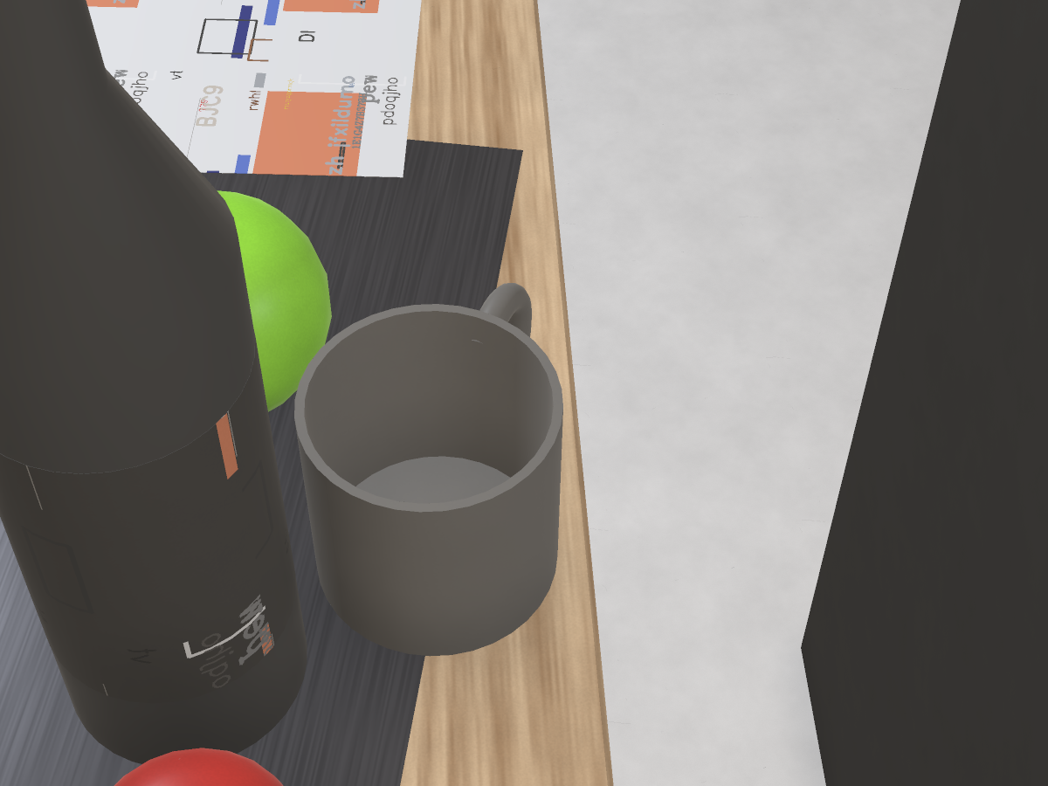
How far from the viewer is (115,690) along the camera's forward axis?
49.9 cm

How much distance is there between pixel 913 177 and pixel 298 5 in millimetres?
1259

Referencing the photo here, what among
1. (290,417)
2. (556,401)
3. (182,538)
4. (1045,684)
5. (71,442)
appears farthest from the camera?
(1045,684)

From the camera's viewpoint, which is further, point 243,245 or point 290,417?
point 290,417

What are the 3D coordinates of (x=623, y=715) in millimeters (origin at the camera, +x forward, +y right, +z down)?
(1482, 85, 276)

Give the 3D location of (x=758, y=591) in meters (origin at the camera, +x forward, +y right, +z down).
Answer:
(1.564, 0.211, 0.179)

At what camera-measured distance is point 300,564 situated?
58.1 centimetres

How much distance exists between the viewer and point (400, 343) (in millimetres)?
557

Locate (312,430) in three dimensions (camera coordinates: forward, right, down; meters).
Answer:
(0.541, -0.066, 0.012)

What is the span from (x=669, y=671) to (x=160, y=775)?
1.073 metres

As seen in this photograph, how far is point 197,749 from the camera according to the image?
483 millimetres

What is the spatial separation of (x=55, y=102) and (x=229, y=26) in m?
0.415

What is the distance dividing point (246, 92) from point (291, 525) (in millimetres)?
227

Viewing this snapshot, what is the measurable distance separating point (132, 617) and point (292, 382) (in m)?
0.142

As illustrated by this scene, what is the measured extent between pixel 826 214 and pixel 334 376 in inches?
54.91

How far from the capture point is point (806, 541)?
160.0 centimetres

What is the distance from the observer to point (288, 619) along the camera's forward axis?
52.1cm

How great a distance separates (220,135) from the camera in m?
0.716

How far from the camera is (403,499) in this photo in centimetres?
59.3

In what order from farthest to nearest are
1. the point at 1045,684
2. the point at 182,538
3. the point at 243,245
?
the point at 1045,684 → the point at 243,245 → the point at 182,538

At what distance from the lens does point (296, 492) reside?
600mm

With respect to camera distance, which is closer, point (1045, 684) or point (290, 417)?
point (290, 417)
